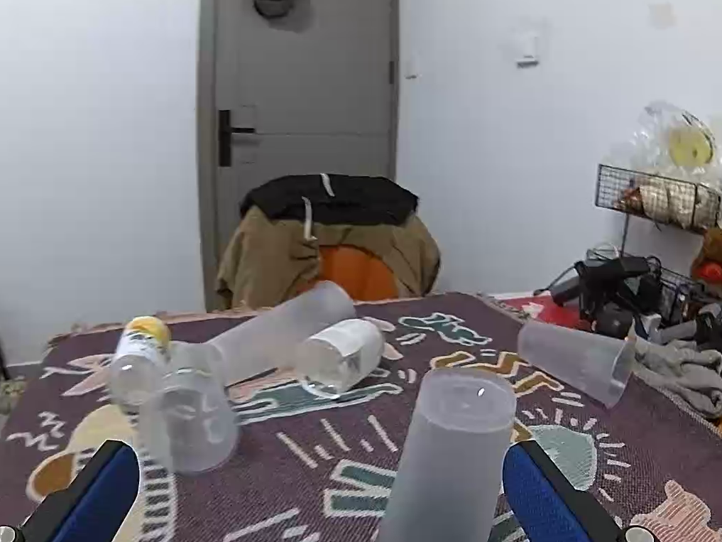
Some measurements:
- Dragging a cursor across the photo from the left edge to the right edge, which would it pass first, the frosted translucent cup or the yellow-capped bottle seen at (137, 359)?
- The yellow-capped bottle
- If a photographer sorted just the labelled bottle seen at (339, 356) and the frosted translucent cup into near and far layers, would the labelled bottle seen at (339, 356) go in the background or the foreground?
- The background
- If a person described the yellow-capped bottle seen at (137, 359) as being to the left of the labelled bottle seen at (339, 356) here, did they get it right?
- Yes
